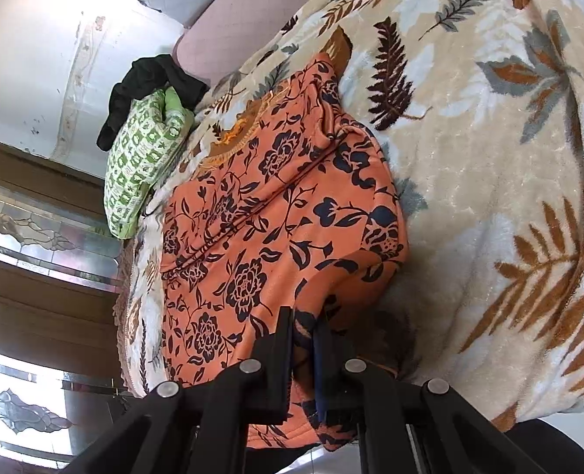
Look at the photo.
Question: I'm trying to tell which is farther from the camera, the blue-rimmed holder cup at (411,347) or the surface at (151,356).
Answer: There isn't a blue-rimmed holder cup in this view.

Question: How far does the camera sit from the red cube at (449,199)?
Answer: The camera can't see the red cube from here.

Question: Point to a cream leaf-patterned fleece blanket.
Answer: (512,153)

